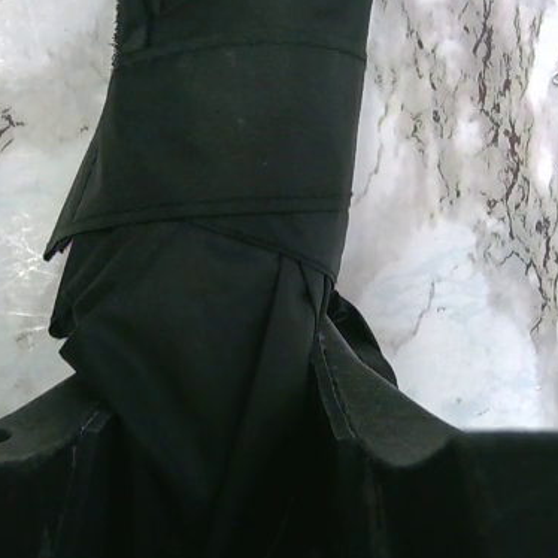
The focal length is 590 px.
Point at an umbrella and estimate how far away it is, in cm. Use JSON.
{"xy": [203, 223], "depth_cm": 9.6}
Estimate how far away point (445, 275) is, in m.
0.17
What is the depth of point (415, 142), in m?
0.16
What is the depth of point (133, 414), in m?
0.09
